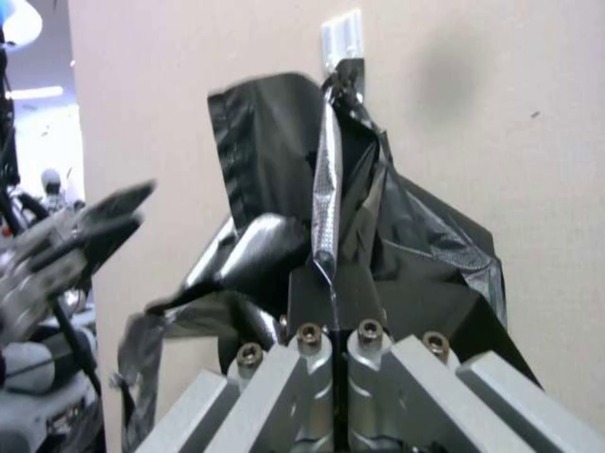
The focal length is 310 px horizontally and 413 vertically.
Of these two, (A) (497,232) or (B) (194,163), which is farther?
(B) (194,163)

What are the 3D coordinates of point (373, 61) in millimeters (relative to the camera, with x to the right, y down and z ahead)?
(73, -128, 310)

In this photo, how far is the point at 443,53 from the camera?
279mm

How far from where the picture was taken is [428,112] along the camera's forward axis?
29.0 cm

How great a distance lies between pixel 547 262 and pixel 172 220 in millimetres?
475

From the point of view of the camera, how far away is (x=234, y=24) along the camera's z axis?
15.47 inches

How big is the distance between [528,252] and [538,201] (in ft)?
0.112

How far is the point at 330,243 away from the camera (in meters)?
0.125

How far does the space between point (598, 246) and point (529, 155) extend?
2.94 inches

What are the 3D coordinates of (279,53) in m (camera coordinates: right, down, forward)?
(-0.026, -0.157, 0.362)

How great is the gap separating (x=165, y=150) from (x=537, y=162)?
0.475m

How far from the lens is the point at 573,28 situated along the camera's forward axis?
23.5cm

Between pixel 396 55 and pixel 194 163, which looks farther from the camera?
pixel 194 163

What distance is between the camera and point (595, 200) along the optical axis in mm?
240

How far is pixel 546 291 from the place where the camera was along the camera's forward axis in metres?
0.260

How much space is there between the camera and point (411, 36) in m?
0.290

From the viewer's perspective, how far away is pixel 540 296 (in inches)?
10.32

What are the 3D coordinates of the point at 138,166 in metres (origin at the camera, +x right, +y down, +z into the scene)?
(-0.278, -0.080, 0.522)

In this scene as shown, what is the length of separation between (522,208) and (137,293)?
57.6cm

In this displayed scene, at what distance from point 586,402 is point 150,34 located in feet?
2.063
